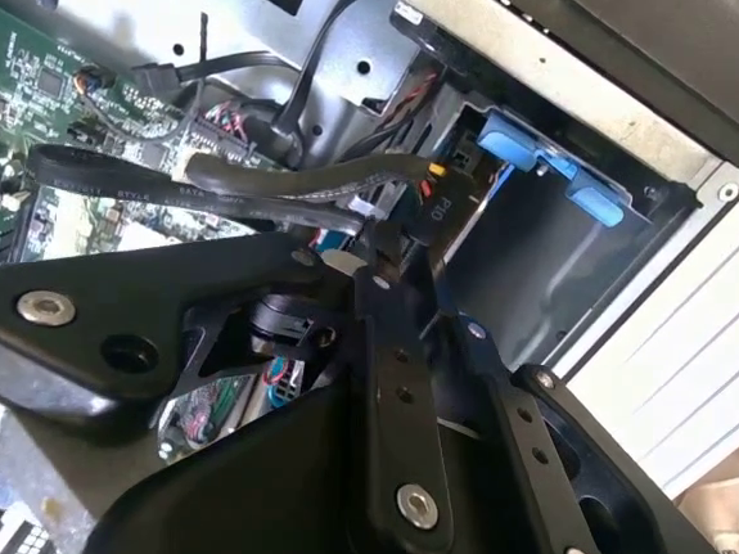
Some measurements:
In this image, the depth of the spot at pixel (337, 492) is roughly 0.069 meters.
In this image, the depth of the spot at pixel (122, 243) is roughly 0.299 meters.
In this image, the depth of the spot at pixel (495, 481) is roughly 0.079 meters.
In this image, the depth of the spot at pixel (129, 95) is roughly 0.269 meters.
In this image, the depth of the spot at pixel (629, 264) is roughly 0.151 meters.
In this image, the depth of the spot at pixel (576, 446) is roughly 0.100 meters.
